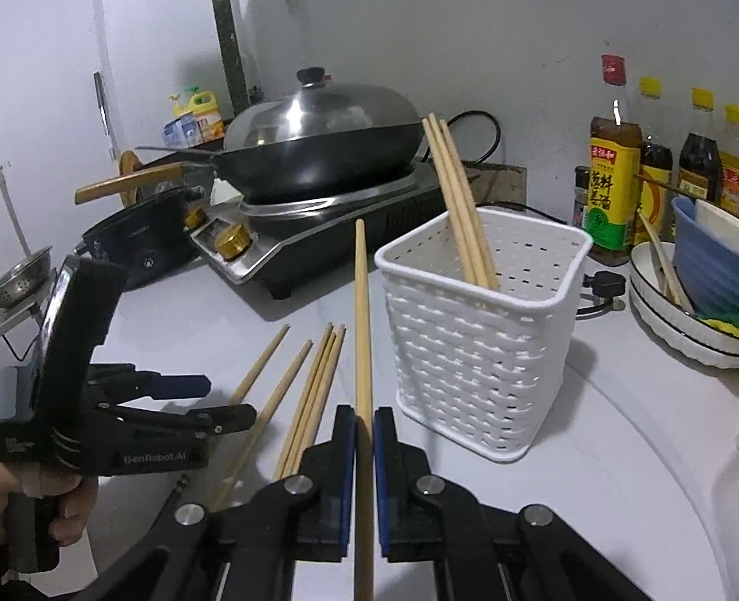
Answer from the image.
which nearer the spot at pixel column 113, row 533 vs the spot at pixel column 374, row 239	the spot at pixel column 113, row 533
greater camera distance (the spot at pixel column 630, row 463, the spot at pixel column 515, row 576)	the spot at pixel column 630, row 463
depth at the spot at pixel column 314, row 219	377 millimeters
